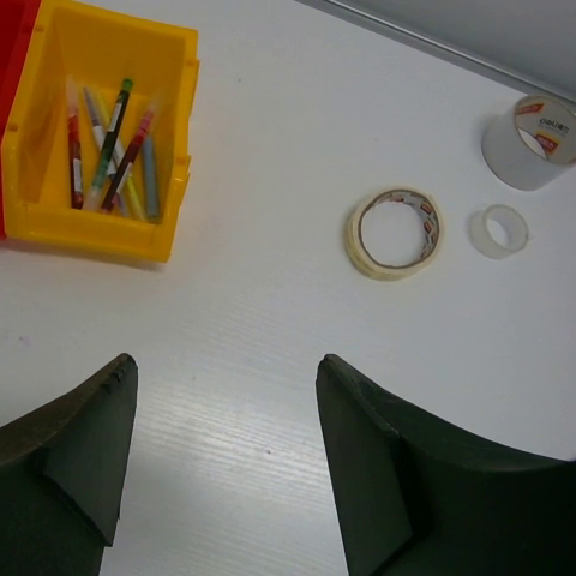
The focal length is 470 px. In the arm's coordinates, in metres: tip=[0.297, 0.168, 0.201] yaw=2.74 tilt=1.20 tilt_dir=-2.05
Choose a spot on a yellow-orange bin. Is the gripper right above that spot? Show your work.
Yellow-orange bin: at (95, 45)
Where the gripper would land: (179, 422)
Error right in the picture ~ -0.080 m
Error up in the picture ~ 0.288 m
Picture right, in the arm's axes = (cos(yaw), sin(yaw)) = (cos(2.74), sin(2.74)) = (-0.920, 0.391)
Picture up, in the arm's axes = (-sin(yaw), cos(yaw)) = (-0.391, -0.920)
Move = error right * picture right + error up * picture up = -0.080 * (-0.920, 0.391) + 0.288 * (-0.391, -0.920) = (-0.039, -0.296) m
Goal = tip + move = (0.297, 0.168) + (-0.039, -0.296) = (0.258, -0.128) m
Distance to move = sqrt((-0.039)**2 + (-0.296)**2) = 0.299 m
Lined up (within 0.02 m)? 0.299 >= 0.02, so no
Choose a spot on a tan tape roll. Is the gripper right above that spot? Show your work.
Tan tape roll: at (409, 197)
Where the gripper would land: (179, 422)
Error right in the picture ~ 0.211 m
Error up in the picture ~ 0.205 m
Picture right, in the arm's axes = (cos(yaw), sin(yaw)) = (cos(2.74), sin(2.74)) = (-0.920, 0.391)
Picture up, in the arm's axes = (-sin(yaw), cos(yaw)) = (-0.391, -0.920)
Move = error right * picture right + error up * picture up = 0.211 * (-0.920, 0.391) + 0.205 * (-0.391, -0.920) = (-0.274, -0.106) m
Goal = tip + move = (0.297, 0.168) + (-0.274, -0.106) = (0.023, 0.062) m
Distance to move = sqrt((-0.274)**2 + (-0.106)**2) = 0.294 m
Lined up (within 0.02 m)? 0.294 >= 0.02, so no
